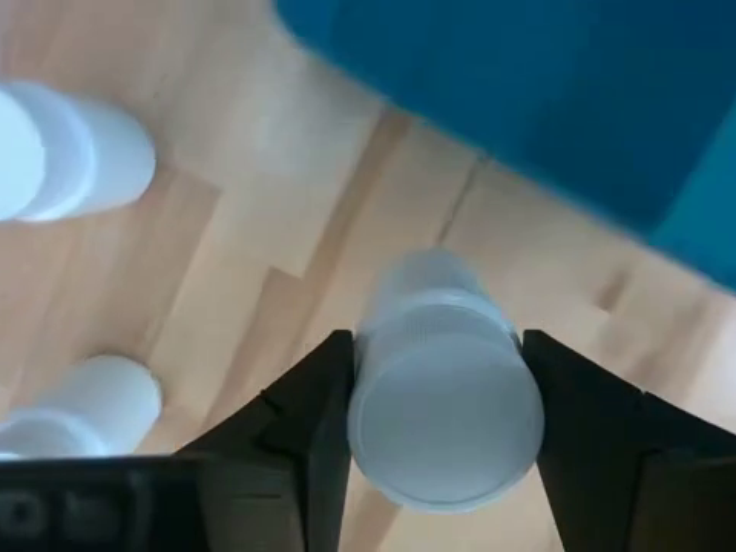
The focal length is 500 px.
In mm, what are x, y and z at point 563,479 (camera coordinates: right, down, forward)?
(33, 35, 83)

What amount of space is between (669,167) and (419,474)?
183mm

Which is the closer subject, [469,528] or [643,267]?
[643,267]

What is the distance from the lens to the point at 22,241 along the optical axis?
7.97 inches

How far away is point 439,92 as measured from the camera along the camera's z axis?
194 millimetres

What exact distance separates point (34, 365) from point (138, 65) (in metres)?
0.130

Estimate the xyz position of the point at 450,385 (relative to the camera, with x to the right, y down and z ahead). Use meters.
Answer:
(0.014, 0.019, 0.085)

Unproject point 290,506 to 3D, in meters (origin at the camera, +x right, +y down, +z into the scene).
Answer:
(-0.009, 0.027, 0.059)

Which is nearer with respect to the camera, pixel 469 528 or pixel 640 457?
pixel 640 457

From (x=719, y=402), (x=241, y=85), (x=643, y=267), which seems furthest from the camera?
(x=719, y=402)

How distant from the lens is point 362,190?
20.2 cm

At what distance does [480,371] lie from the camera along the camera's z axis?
0.085m

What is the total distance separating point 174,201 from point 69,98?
0.178 ft

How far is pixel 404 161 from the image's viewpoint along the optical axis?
20.0 cm

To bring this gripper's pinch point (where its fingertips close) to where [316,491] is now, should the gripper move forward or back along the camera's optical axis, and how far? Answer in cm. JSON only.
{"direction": "back", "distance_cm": 3.8}

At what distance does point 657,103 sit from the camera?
0.645ft

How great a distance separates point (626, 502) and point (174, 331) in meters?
0.188

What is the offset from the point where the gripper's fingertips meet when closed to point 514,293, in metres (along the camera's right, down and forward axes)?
(0.046, -0.010, 0.105)

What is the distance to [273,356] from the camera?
0.217 meters

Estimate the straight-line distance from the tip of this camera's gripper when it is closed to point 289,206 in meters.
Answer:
0.116

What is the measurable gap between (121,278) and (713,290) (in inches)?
10.13

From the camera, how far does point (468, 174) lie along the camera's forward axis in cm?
20.2

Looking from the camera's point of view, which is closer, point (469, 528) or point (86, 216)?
point (86, 216)

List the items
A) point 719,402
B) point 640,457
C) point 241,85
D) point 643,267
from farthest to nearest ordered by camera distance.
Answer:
1. point 719,402
2. point 643,267
3. point 241,85
4. point 640,457

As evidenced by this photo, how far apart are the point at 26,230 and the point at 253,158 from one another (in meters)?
0.093

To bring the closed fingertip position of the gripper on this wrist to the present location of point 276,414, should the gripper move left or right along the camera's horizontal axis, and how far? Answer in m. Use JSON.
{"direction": "left", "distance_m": 0.030}

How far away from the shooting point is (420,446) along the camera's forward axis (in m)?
0.087
